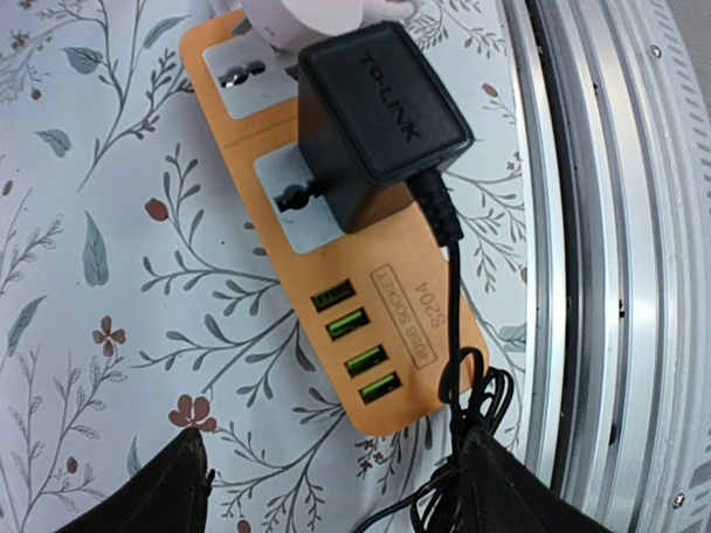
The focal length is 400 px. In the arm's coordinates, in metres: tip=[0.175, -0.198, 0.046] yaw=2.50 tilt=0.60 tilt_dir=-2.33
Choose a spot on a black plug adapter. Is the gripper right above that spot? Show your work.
Black plug adapter: at (379, 118)
Going straight down, the gripper lands at: (324, 408)
Error right in the image ≈ 0.006 m
Error up in the image ≈ 0.073 m
Image right, in the arm's axes = (cos(yaw), sin(yaw)) = (cos(2.50), sin(2.50)) = (-0.801, 0.598)
Image up, in the arm's axes = (-sin(yaw), cos(yaw)) = (-0.598, -0.801)
Move = error right * image right + error up * image up = 0.006 * (-0.801, 0.598) + 0.073 * (-0.598, -0.801) = (-0.048, -0.055) m
Goal = tip + move = (0.175, -0.198) + (-0.048, -0.055) = (0.127, -0.253) m
Distance to move = sqrt((-0.048)^2 + (-0.055)^2) = 0.073 m
Lined up (within 0.02 m)? 0.073 >= 0.02, so no
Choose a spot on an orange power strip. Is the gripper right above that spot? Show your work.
Orange power strip: at (368, 293)
Going straight down, the gripper lands at: (324, 408)
Error right in the image ≈ 0.011 m
Error up in the image ≈ 0.042 m
Image right, in the arm's axes = (cos(yaw), sin(yaw)) = (cos(2.50), sin(2.50)) = (-0.801, 0.598)
Image up, in the arm's axes = (-sin(yaw), cos(yaw)) = (-0.598, -0.801)
Move = error right * image right + error up * image up = 0.011 * (-0.801, 0.598) + 0.042 * (-0.598, -0.801) = (-0.034, -0.027) m
Goal = tip + move = (0.175, -0.198) + (-0.034, -0.027) = (0.141, -0.225) m
Distance to move = sqrt((-0.034)^2 + (-0.027)^2) = 0.043 m
Lined up (within 0.02 m)? 0.043 >= 0.02, so no
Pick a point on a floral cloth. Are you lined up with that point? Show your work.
Floral cloth: at (130, 319)
Going straight down, the gripper lands at: (324, 408)
Error right in the image ≈ -0.076 m
Error up in the image ≈ 0.031 m
Image right, in the arm's axes = (cos(yaw), sin(yaw)) = (cos(2.50), sin(2.50)) = (-0.801, 0.598)
Image up, in the arm's axes = (-sin(yaw), cos(yaw)) = (-0.598, -0.801)
Move = error right * image right + error up * image up = -0.076 * (-0.801, 0.598) + 0.031 * (-0.598, -0.801) = (0.042, -0.070) m
Goal = tip + move = (0.175, -0.198) + (0.042, -0.070) = (0.217, -0.268) m
Distance to move = sqrt(0.042^2 + (-0.070)^2) = 0.082 m
Lined up (within 0.02 m)? 0.082 >= 0.02, so no
